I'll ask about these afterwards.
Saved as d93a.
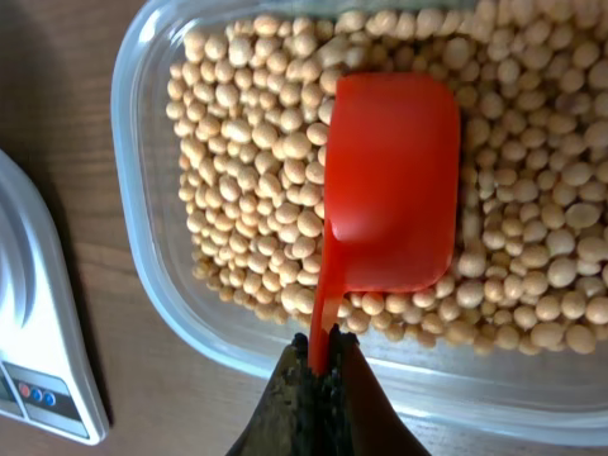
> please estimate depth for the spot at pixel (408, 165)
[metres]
approximately 0.09 m
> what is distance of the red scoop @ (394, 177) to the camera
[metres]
approximately 0.09 m
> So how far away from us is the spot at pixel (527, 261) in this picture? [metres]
approximately 0.10 m
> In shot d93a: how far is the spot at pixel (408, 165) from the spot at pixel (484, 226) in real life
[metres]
approximately 0.03 m
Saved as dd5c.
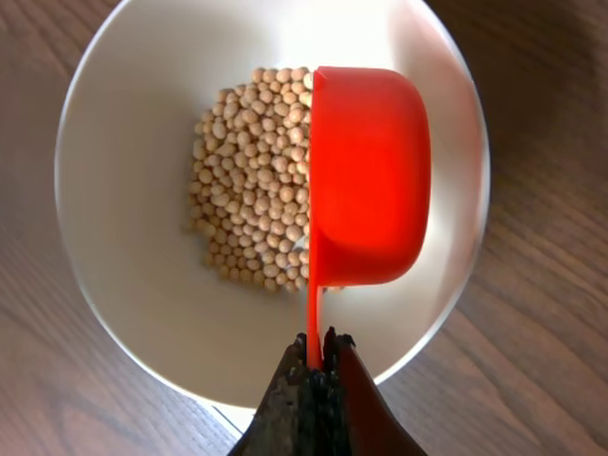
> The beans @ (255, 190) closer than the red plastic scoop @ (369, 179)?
no
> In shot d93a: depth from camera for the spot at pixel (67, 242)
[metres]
approximately 0.26 m
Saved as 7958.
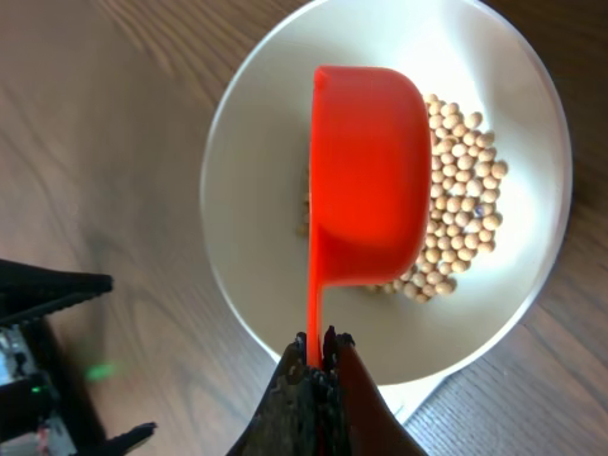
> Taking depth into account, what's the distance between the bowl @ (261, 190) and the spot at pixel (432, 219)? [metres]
approximately 0.10 m
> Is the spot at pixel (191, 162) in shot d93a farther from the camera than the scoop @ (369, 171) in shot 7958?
yes
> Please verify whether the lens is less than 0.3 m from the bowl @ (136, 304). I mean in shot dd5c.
yes
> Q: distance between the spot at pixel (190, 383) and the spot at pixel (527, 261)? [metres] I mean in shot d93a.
approximately 0.21 m
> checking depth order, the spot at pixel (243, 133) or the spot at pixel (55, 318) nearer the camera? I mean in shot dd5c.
the spot at pixel (243, 133)
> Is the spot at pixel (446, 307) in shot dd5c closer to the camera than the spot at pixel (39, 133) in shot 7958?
yes
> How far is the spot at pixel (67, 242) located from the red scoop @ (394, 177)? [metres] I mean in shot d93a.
approximately 0.24 m
